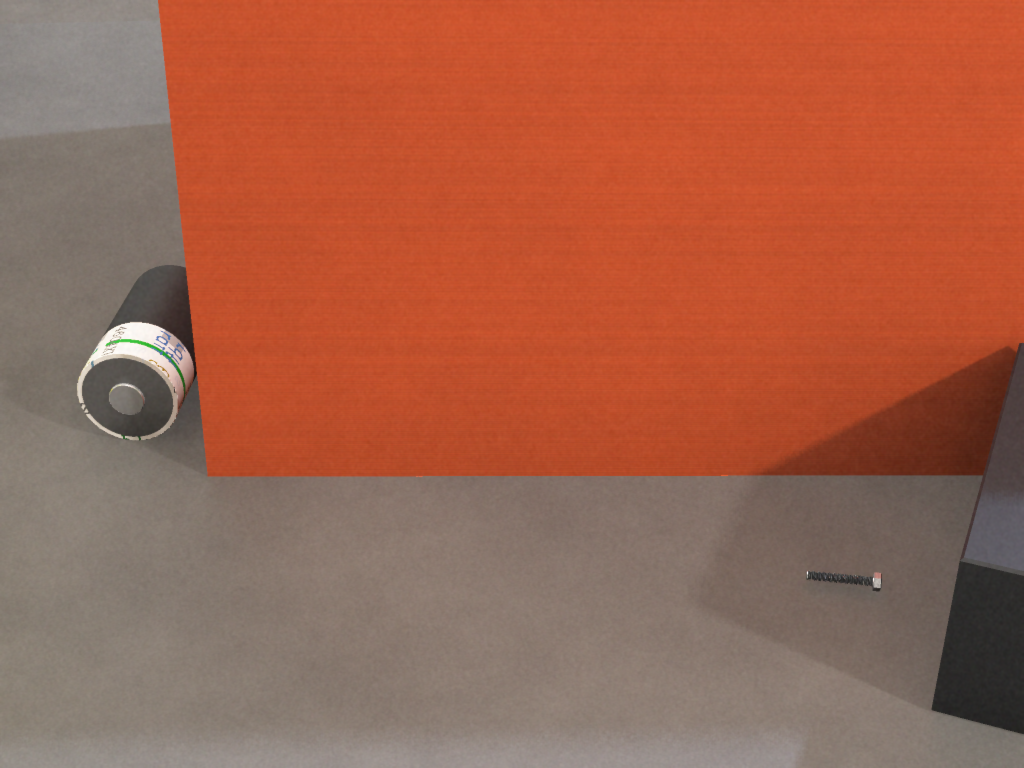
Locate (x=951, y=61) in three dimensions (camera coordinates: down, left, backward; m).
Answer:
(-0.088, -0.120, -0.454)

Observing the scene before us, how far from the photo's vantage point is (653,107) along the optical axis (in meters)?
0.460

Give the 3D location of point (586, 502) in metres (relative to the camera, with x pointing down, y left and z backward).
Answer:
(0.037, -0.023, -0.512)

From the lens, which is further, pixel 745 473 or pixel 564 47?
pixel 745 473

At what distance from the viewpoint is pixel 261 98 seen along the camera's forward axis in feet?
1.497

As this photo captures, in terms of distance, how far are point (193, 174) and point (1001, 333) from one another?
244 millimetres

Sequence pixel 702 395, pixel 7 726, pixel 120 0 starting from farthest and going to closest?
1. pixel 120 0
2. pixel 702 395
3. pixel 7 726

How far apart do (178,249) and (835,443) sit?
279mm

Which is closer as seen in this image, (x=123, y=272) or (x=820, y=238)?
(x=820, y=238)

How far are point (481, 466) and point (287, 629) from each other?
92mm

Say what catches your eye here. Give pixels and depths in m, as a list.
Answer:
- bolt (847, 579): 0.476 m

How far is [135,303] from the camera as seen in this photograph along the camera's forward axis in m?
0.551

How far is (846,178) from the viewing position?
1.549ft

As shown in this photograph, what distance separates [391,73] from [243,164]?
0.165 feet

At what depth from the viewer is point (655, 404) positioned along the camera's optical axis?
0.511 metres

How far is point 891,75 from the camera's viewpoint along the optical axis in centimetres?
45.6

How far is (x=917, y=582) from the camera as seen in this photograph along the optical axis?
1.576 feet

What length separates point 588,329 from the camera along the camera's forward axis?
1.629 ft
